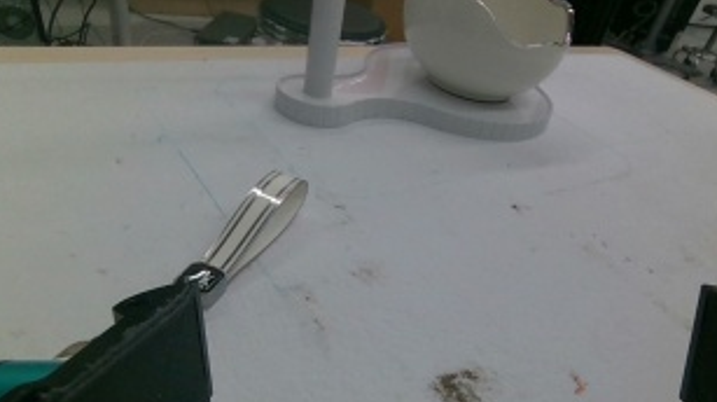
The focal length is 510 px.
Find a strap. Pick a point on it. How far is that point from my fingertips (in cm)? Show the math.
Where the fingertips would meet: at (438, 309), depth ≈ 11.4 cm
Strap: at (255, 218), depth ≈ 23.2 cm
Ahead = object depth - fingertip depth = 23.2 - 11.4 = 11.8 cm
Right of the fingertips ≈ -7.3 cm
Down from the fingertips ≈ -3.4 cm
Distance = sqrt(ahead^2 + right^2 + down^2) = sqrt(11.8^2 + (-7.3)^2 + (-3.4)^2) = 14.3 cm
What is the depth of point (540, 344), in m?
0.232
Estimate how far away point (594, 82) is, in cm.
57.9
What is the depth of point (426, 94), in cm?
39.7
